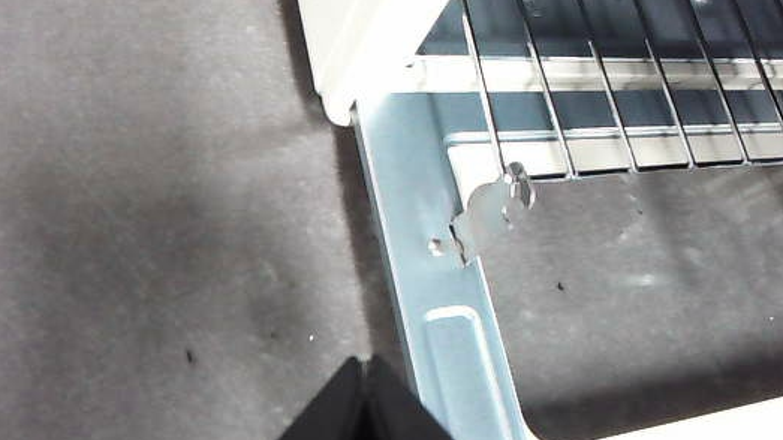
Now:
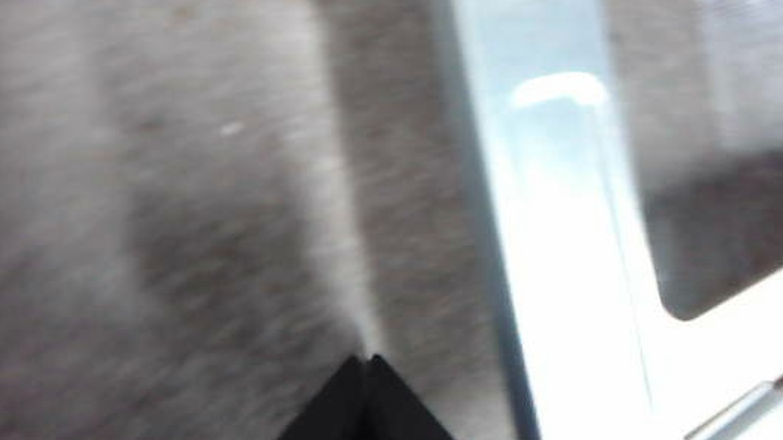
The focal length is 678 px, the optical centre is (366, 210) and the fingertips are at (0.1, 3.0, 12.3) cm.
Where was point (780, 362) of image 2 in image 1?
out of view
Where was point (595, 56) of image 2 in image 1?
[473, 297]
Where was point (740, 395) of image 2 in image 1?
out of view
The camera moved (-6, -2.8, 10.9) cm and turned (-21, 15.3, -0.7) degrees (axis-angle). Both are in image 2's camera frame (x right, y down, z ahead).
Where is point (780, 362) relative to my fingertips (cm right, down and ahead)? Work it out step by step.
Same point in image 1: out of view, so can't triangulate
Estimated depth ≈ 13.2 cm
Right of the camera = (x − centre x) × depth / focal length = (780 − 366) × 13.2 / 678 = 8.1 cm
Down from the camera = (y − centre y) × depth / focal length = (362 − 210) × 13.2 / 678 = 3.0 cm
From the fingertips = (right, down, depth) − fingertips = (8.1, 3.0, 13.2) − (0.1, 3.0, 12.3) = (8.0, 0.0, 0.9) cm
Between the fingers? no
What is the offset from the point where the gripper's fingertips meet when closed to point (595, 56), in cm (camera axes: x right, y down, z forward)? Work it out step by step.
Same point in image 1: (473, 297)
Lens distortion: small
Corrected for the turn = (473, 297) rotated by (21, -15.3, 0.7) degrees = (289, 44)
Disparity in x = 289 − 595 = -306 px
Pixels from centre = 289 − 366 = -77 px
Depth = (focal length × move right − pixels from centre × move ahead) / disparity = (678 × (-6) − (-77) × 10.9) / (-306) = (-4068 − (-839.3)) / (-306) = -3228.7 / (-306) = 10.6 cm
Right of the camera = (x − centre x) × depth / focal length = (595 − 366) × 10.6 / 678 = 3.6 cm
Down from the camera = (y − centre y) × depth / focal length = (56 − 210) × 10.6 / 678 = -2.4 cm
From the fingertips = (right, down, depth) − fingertips = (3.6, -2.4, 10.6) − (0.1, 3.0, 12.3) = (3.5, -5.4, -1.7) cm
Between the fingers? no
